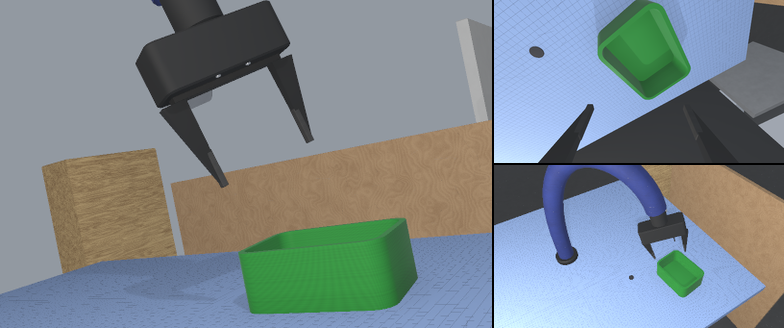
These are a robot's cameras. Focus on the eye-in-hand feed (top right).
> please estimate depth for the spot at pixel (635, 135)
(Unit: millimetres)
701 millimetres
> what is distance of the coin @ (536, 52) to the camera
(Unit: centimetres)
20.6 centimetres
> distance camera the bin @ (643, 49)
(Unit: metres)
0.251 metres
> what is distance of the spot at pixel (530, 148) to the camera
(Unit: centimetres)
35.3 centimetres
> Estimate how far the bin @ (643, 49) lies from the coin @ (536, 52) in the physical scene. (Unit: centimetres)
18.6 centimetres
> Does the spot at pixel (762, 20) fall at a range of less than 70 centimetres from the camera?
No
